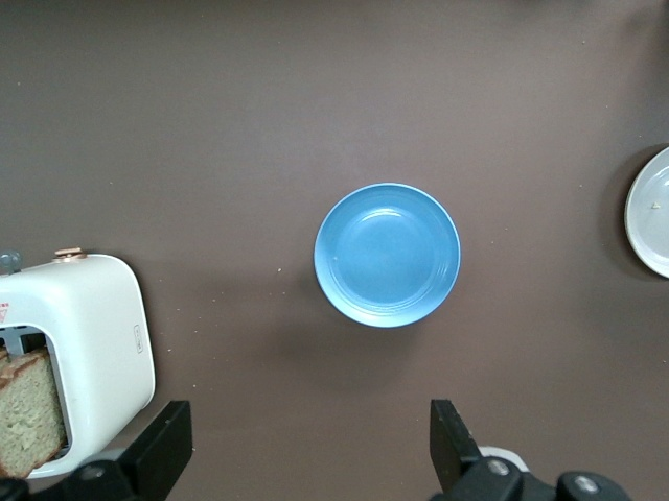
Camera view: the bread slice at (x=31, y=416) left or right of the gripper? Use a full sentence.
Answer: The side of the gripper that the bread slice at (x=31, y=416) is on is the left.
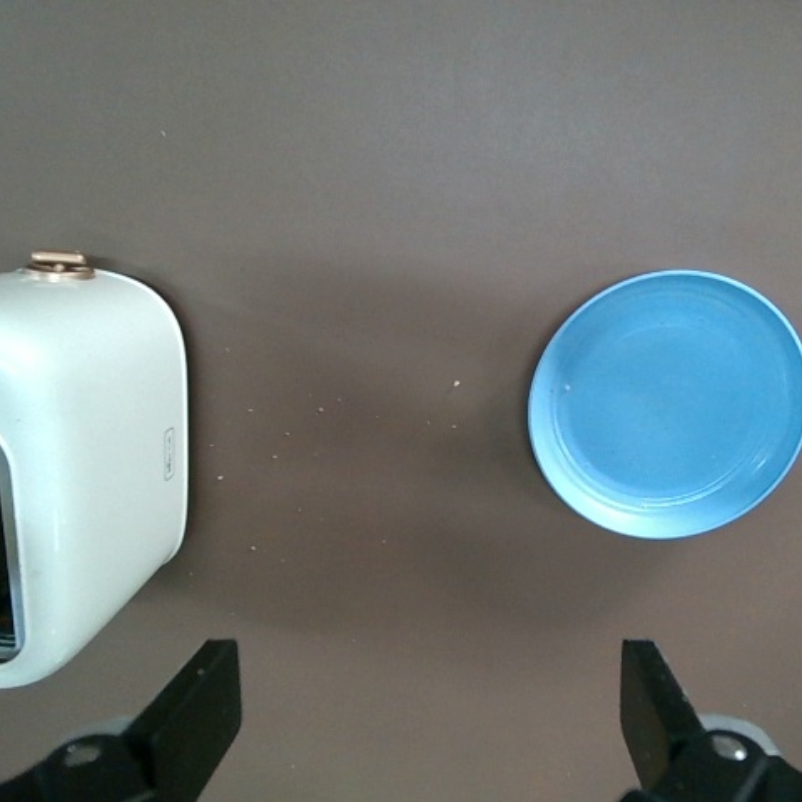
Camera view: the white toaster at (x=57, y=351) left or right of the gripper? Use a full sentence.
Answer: The side of the gripper that the white toaster at (x=57, y=351) is on is the left.
